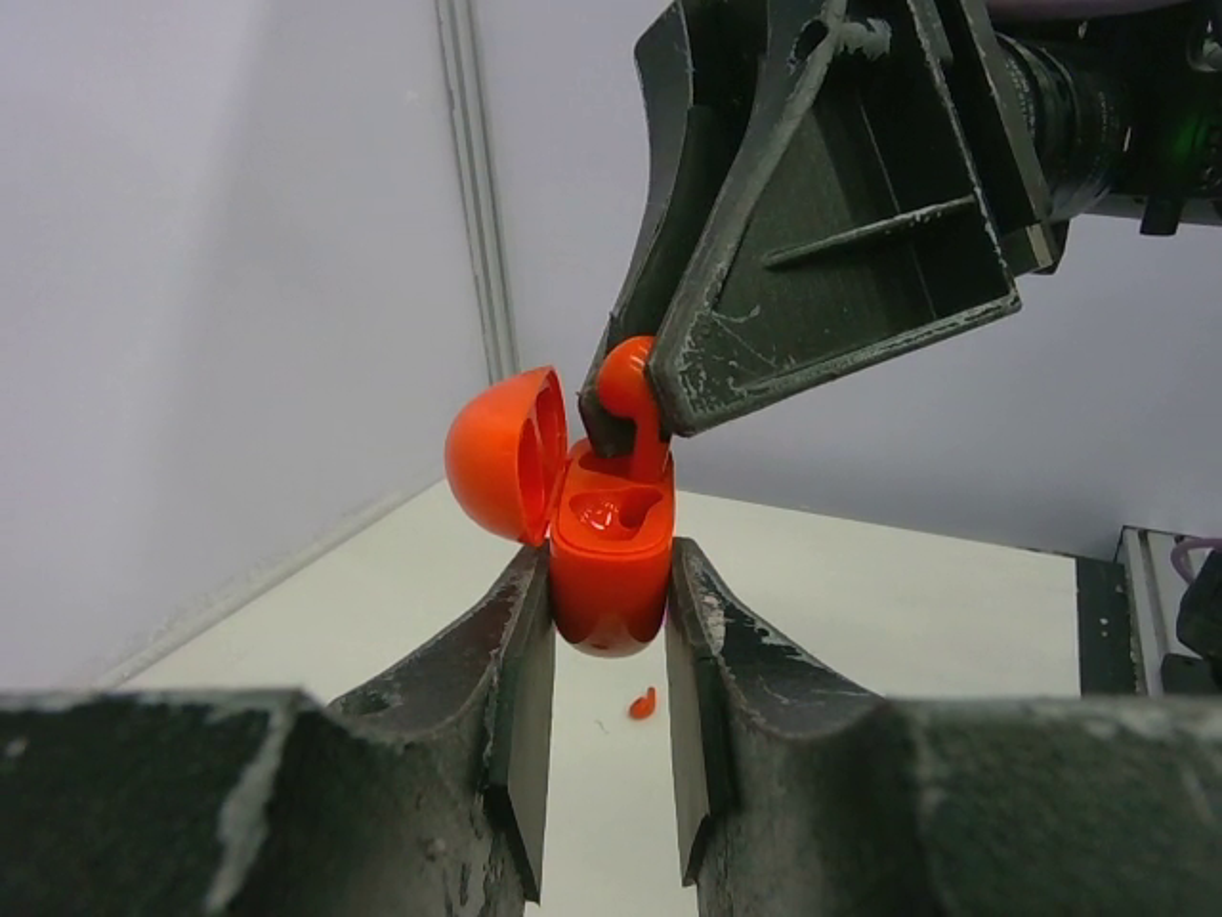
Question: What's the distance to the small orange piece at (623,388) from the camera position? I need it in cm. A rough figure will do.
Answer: About 13 cm

